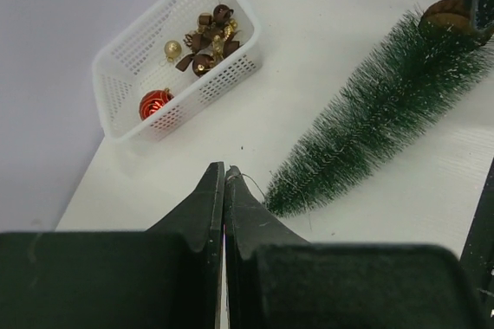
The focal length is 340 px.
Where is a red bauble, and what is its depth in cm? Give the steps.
Position in the image: (156, 99)
Opposite edges: (140, 110), (168, 90)
Apparent size = √((168 − 140)² + (110 − 90)²) = 34 px
Actual size ≈ 6.6 cm
Distance = focal length × actual size / apparent size = 340 × 6.6 / 34 = 66.0 cm
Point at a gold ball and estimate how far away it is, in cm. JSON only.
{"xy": [173, 48], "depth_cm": 74.0}
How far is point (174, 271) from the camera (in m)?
0.04
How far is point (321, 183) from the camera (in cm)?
48.6
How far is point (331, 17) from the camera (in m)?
0.60
